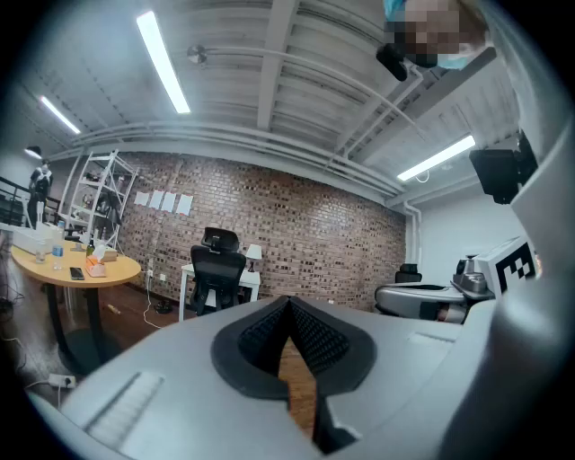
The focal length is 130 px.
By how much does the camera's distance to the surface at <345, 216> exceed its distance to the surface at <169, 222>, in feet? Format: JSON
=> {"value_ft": 2.1}
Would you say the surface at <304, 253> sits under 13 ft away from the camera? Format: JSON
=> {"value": true}
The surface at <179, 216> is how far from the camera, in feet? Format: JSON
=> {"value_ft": 5.6}
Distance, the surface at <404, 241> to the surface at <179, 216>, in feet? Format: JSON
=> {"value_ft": 14.7}
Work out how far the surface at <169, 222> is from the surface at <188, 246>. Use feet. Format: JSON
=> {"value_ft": 1.6}
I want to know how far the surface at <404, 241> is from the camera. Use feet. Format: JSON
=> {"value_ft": 8.5}
